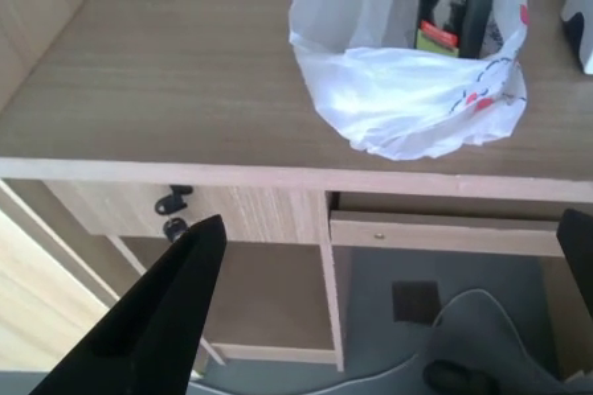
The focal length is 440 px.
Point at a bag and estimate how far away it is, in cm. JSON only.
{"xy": [416, 103], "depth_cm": 34.8}
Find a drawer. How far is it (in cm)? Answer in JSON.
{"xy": [272, 215], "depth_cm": 47.4}
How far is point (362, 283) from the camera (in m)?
1.099
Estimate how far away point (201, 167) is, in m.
0.389
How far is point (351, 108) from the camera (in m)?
0.361
